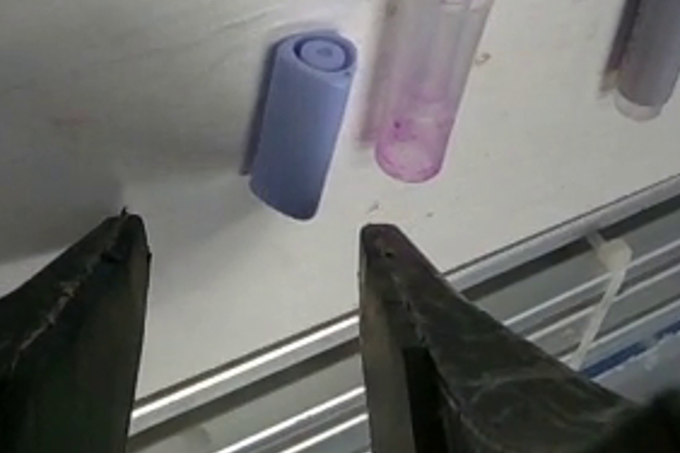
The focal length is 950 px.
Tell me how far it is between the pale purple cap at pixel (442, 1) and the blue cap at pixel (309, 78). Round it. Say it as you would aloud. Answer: One inch.
